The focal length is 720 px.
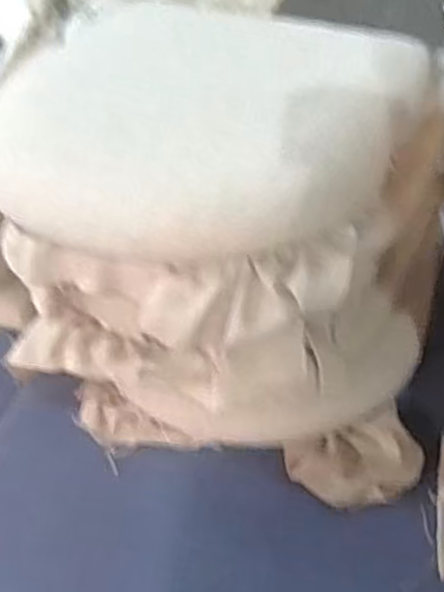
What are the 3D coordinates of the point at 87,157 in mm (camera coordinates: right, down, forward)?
(-124, -130, 690)

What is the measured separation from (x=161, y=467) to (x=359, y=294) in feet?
1.052

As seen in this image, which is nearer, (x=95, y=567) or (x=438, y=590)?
(x=438, y=590)

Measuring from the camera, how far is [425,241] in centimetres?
97.5

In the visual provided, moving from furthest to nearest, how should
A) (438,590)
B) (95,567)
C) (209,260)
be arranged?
(95,567) > (438,590) > (209,260)

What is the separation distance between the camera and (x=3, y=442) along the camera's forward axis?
946 mm

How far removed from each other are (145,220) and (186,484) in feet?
1.204

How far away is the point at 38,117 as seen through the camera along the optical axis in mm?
773

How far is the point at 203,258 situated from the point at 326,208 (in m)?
0.129

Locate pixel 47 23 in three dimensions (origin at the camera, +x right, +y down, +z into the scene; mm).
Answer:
(-247, -390, 1055)

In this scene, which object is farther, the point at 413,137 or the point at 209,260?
the point at 413,137

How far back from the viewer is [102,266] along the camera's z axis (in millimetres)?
709

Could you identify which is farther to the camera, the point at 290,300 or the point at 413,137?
the point at 413,137

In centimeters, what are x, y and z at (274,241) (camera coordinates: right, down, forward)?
(4.9, -5.1, 66.4)

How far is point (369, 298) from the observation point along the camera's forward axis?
32.53 inches

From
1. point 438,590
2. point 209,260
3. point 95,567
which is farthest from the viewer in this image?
point 95,567

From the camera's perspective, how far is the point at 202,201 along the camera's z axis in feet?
2.113

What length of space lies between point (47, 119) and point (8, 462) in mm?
430

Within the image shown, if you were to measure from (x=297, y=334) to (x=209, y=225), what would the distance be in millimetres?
141

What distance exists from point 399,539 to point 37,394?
49.6 cm

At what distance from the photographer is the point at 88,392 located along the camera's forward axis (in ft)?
3.094

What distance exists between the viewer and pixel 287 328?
27.12 inches

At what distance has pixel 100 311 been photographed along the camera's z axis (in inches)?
33.92
